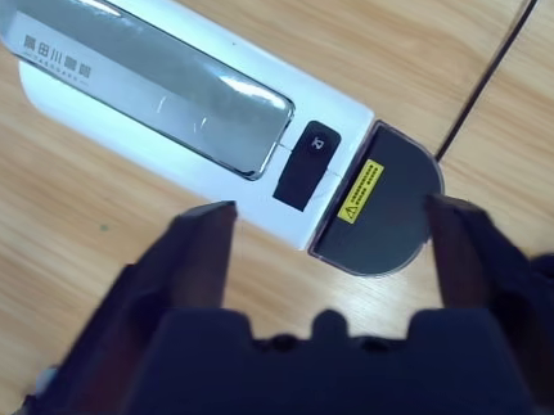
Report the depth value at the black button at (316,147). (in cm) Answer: Around 20.5 cm.
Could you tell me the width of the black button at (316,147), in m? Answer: I'd estimate 0.020 m.
